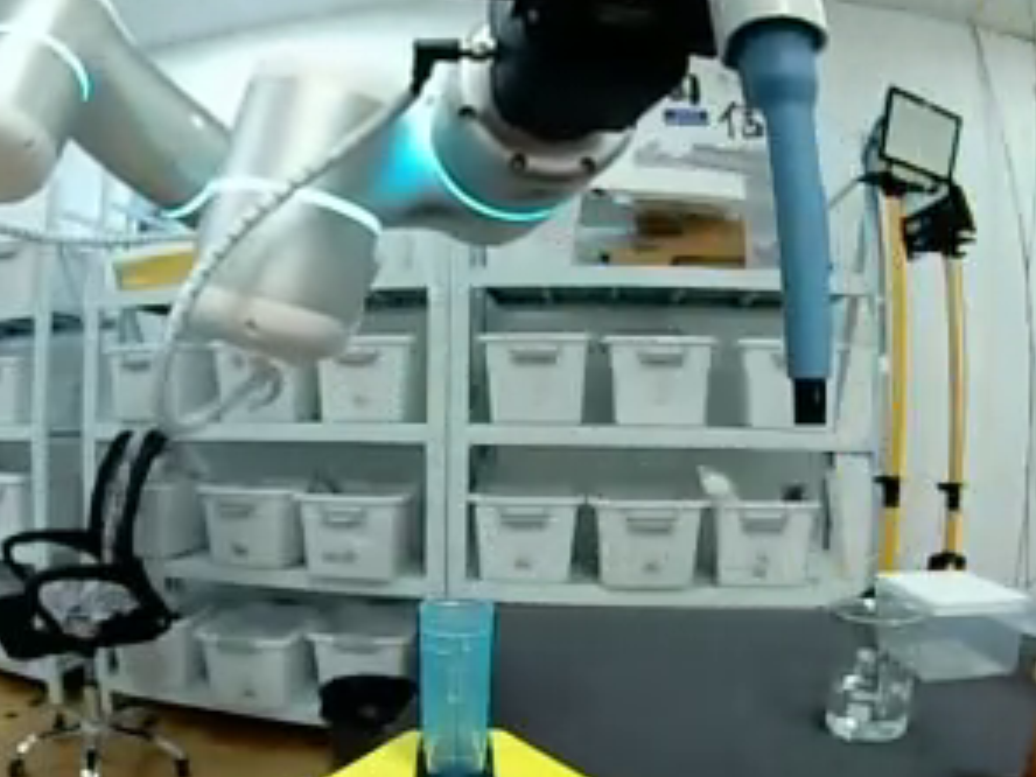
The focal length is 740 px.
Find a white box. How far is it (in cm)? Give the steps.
Position in the image: (659, 369)
Opposite edges: (661, 337), (661, 425)
Span in the image = 425 - 337 = 88 px
True span ≈ 22.6 cm
Depth = focal length · true span / span in the image = 740 · 22.6 / 88 = 190.0 cm
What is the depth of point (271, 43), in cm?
254.9
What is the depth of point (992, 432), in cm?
208.4
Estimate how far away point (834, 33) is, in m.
2.15
